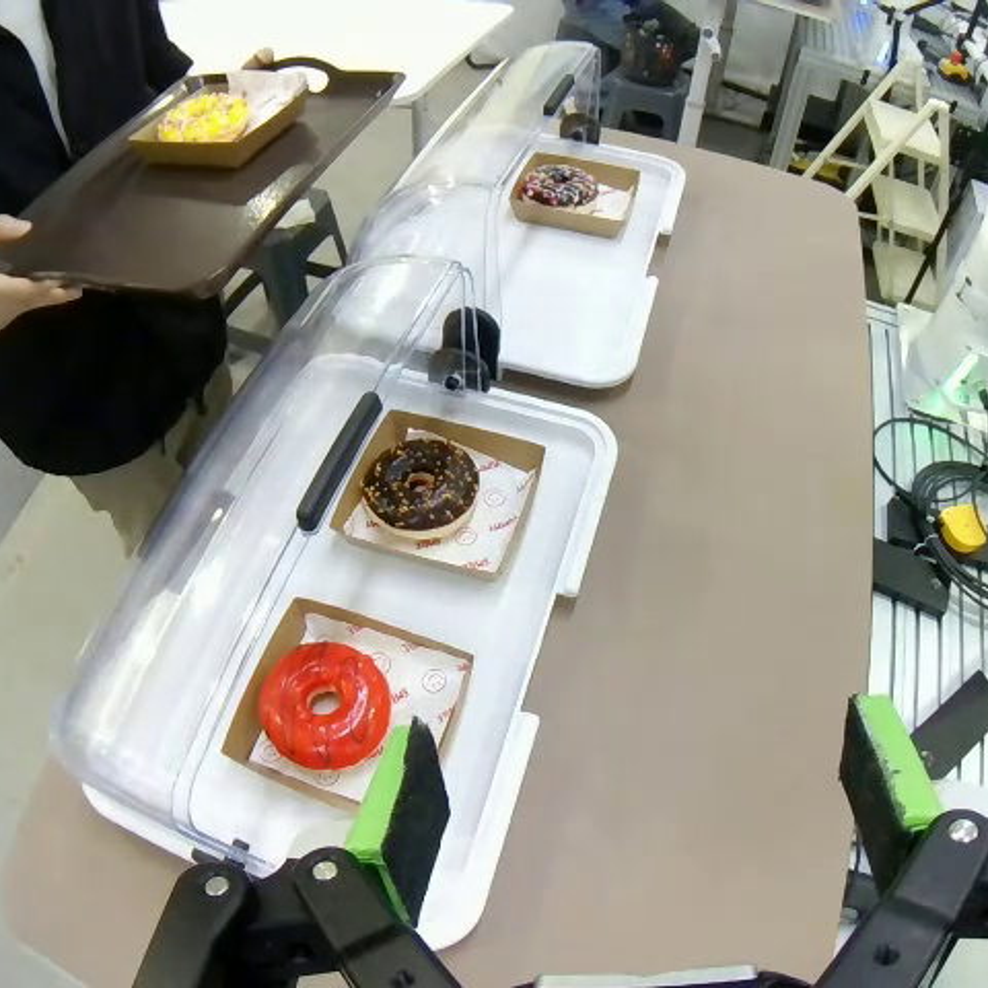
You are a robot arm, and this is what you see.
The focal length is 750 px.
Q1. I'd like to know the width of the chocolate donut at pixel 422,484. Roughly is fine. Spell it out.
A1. nine centimetres

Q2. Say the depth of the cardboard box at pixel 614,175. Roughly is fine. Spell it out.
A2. ninety-one centimetres

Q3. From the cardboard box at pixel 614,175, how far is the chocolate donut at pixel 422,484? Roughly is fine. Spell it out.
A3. fifty-five centimetres

